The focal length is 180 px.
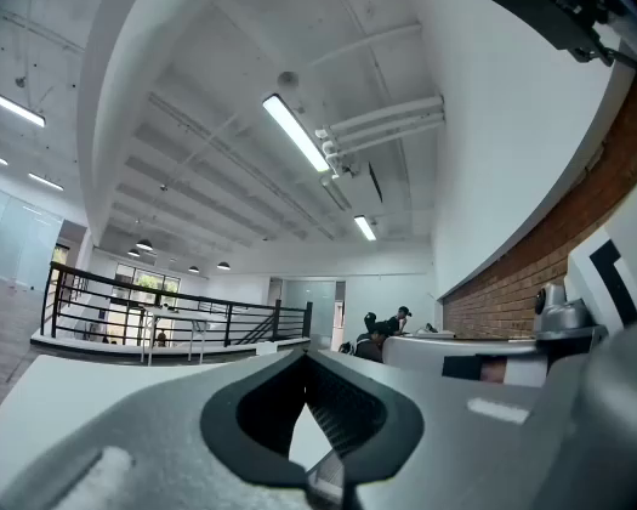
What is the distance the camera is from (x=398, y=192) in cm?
322.5

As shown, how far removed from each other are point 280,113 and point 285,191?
2.177m

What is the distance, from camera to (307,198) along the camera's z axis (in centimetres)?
392.6

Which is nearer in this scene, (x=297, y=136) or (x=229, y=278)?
(x=297, y=136)

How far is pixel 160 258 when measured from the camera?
4889mm

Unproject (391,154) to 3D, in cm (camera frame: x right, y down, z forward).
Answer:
(106.5, -144.2, 241.8)

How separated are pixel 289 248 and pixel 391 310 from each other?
369.6 centimetres

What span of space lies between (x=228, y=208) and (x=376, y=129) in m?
4.278

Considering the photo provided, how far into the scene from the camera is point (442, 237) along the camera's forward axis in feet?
10.221

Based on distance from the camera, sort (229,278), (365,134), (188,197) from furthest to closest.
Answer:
(229,278) → (188,197) → (365,134)

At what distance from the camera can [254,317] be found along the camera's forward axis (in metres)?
4.440

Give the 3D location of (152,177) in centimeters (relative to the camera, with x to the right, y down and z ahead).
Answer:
(-353.2, -173.4, 289.4)

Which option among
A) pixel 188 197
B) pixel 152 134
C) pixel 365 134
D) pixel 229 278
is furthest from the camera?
pixel 229 278

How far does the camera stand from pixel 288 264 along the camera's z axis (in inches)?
234.95

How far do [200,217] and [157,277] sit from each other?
2.546 metres

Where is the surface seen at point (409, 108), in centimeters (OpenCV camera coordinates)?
(84.6, -132.1, 134.9)

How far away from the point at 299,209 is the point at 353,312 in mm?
3068

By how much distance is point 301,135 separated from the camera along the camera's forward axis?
1.799 meters

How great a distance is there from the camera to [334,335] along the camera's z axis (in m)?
5.033

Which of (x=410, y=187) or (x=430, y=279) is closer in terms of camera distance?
(x=410, y=187)

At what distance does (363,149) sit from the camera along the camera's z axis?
2414 mm

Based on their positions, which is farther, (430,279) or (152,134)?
(430,279)

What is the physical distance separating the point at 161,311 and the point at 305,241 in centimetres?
468.5
